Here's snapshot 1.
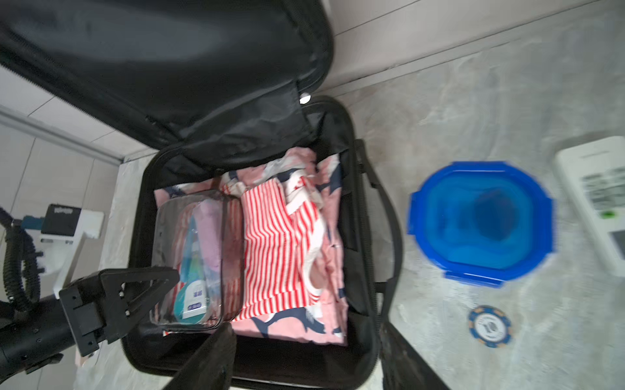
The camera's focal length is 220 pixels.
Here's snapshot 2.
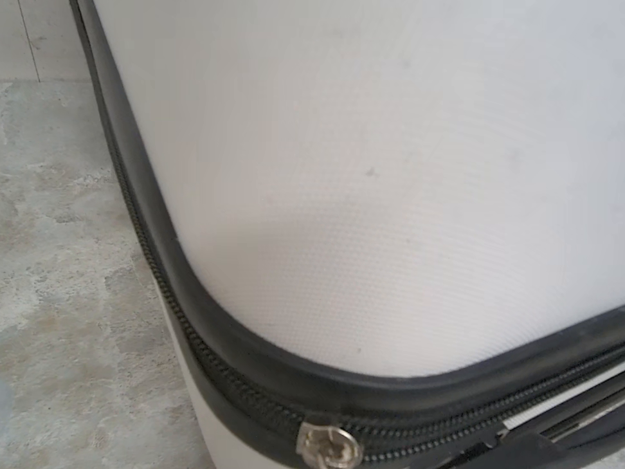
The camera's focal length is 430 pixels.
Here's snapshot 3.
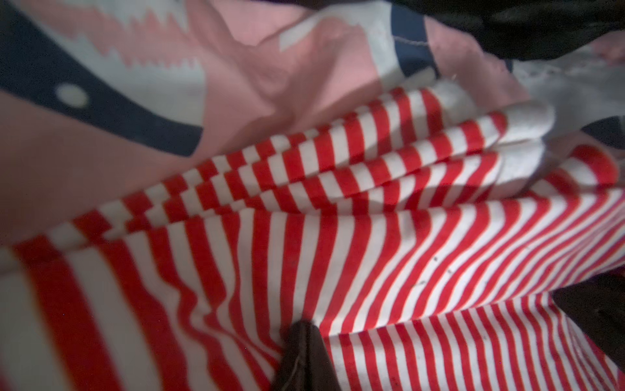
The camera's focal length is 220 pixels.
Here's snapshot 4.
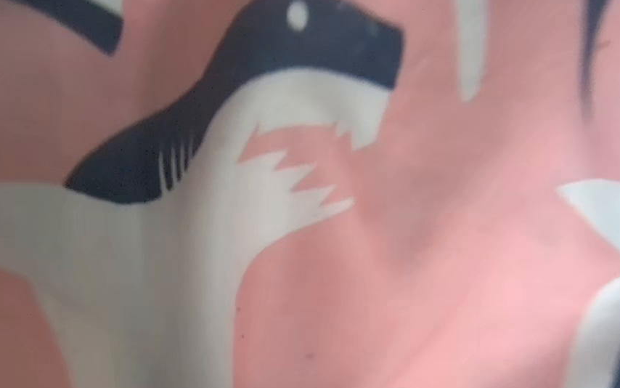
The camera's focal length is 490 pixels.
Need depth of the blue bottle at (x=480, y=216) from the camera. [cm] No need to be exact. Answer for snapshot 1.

About 17 centimetres

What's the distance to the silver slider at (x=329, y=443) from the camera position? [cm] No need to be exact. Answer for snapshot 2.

About 8 centimetres

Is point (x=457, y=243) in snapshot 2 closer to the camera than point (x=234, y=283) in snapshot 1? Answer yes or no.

Yes

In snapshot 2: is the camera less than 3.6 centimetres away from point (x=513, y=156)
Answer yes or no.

No

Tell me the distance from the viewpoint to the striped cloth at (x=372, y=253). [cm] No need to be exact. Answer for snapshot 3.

About 8 centimetres

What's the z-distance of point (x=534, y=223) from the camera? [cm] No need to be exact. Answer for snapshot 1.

About 15 centimetres

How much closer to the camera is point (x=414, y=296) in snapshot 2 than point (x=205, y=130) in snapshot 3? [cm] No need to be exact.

2 centimetres

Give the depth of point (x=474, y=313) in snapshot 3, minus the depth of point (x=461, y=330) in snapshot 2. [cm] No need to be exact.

4 centimetres

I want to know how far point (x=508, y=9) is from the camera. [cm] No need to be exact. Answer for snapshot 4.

About 10 centimetres

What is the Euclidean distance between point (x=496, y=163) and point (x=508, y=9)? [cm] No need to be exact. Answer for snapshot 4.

About 3 centimetres

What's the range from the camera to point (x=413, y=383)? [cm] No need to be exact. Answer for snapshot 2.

About 8 centimetres

